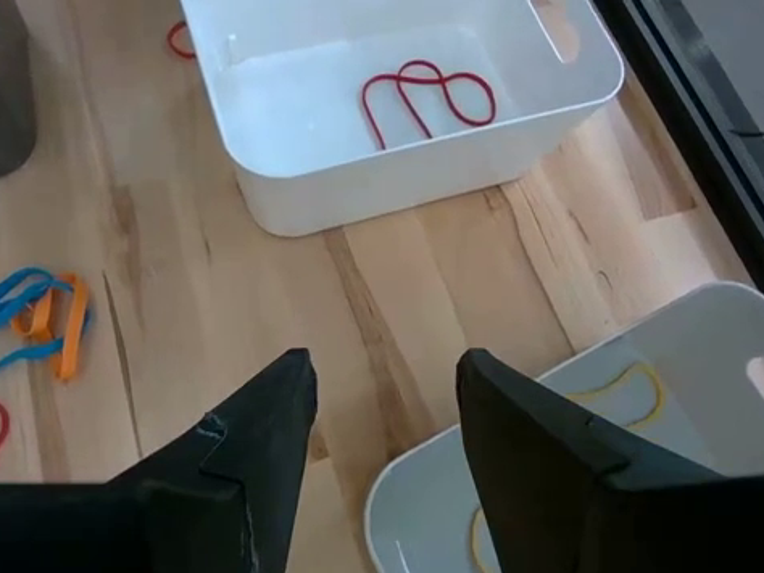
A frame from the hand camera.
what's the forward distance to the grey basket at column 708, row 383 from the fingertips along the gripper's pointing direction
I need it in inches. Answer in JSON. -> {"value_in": 5.1}
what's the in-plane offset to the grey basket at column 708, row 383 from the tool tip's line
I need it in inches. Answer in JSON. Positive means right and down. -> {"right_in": 6.6, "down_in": 3.1}
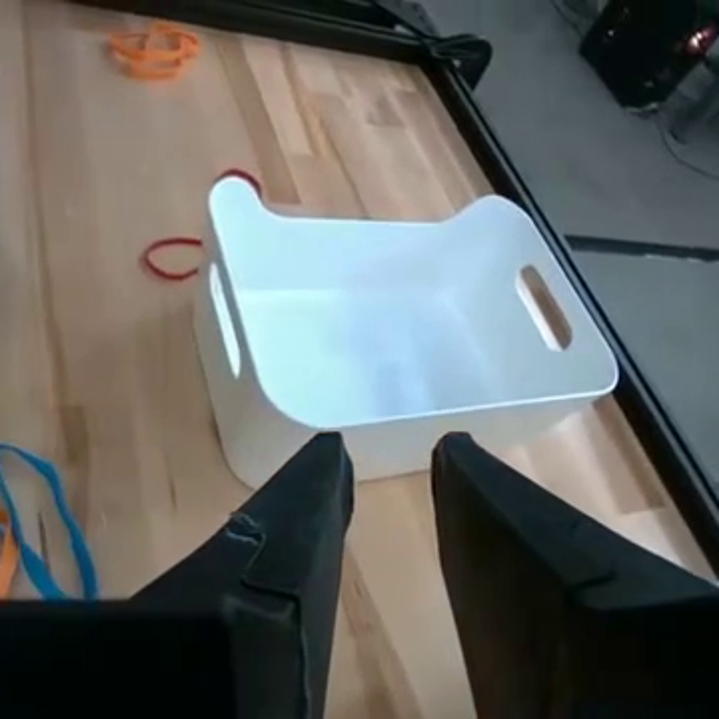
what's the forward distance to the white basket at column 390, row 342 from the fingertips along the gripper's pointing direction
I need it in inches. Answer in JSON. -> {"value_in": 10.9}
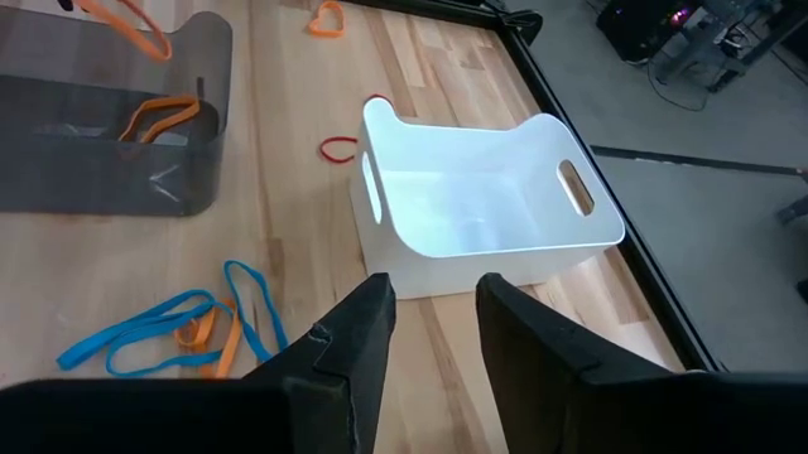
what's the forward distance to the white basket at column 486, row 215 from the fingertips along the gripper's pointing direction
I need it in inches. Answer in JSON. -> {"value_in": 10.6}
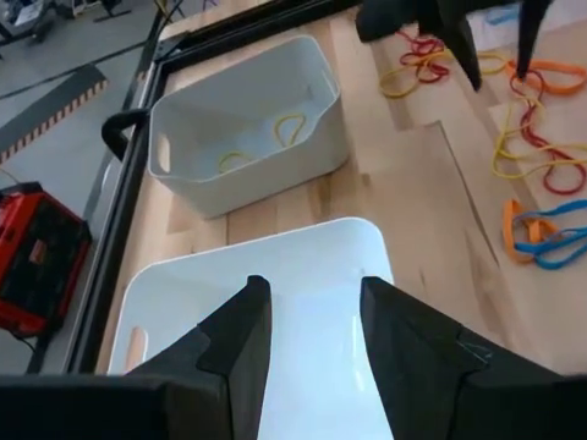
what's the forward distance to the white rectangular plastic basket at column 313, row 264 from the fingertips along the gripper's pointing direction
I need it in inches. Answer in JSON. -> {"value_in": 7.0}
